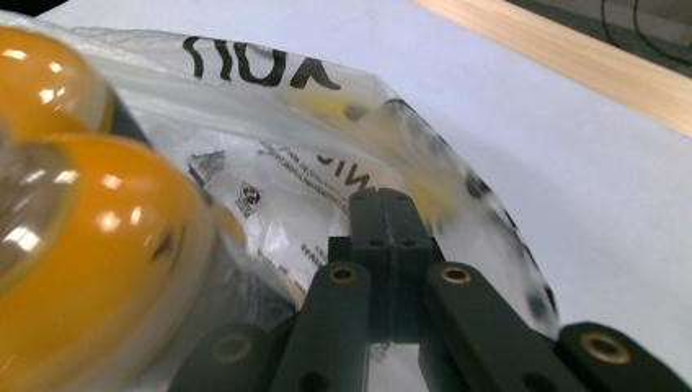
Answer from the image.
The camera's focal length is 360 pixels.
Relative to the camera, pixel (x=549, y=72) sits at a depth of 238 mm.
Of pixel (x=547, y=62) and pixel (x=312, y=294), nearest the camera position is pixel (x=312, y=294).
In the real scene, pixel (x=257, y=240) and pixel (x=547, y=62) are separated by 242 mm, point to point.
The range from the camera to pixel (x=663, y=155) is 197 mm.
